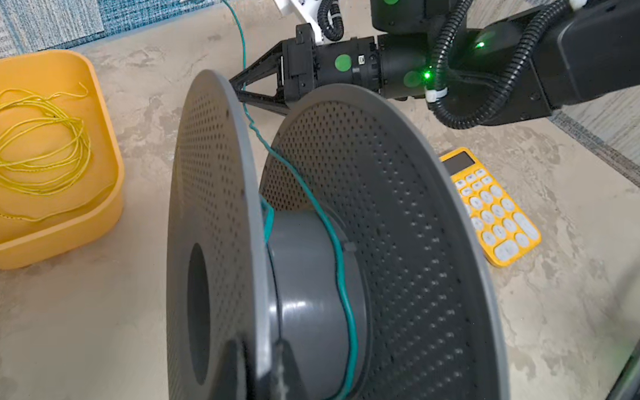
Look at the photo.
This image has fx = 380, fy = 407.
How far into the scene is pixel <566, 188>, counting from the camera?

Approx. 0.593m

Check: pixel <119, 380> nearer than 0.1m to camera? Write 1 for yes and 0 for no.

0

Which has the lower depth value, pixel <97, 212> or pixel <585, 7>?

Pixel <585, 7>

Estimate how far pixel <566, 188> lies from pixel <119, 380> in the physical scene.

Approx. 0.600m

Quick one: depth of pixel <594, 49>?

Approx. 0.267m

depth from camera for pixel <214, 275>

Approx. 0.115m

Where along the depth axis is pixel <254, 353>, counting from the camera?

Approx. 0.084m

